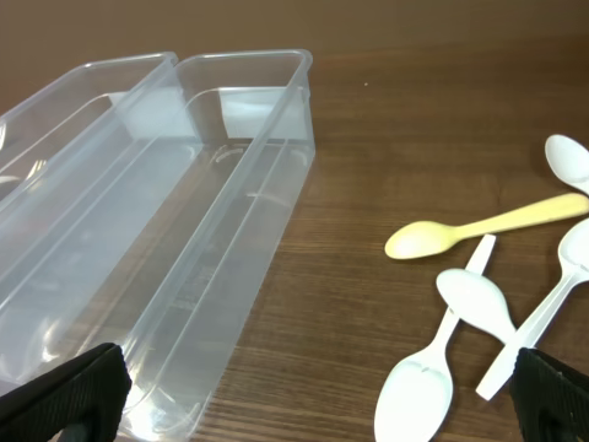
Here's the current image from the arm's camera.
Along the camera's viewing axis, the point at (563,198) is 29.0 centimeters out.
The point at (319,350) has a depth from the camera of 25.0 centimeters.
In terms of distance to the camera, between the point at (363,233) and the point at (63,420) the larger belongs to the point at (363,233).
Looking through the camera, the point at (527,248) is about 27.3 centimeters away.
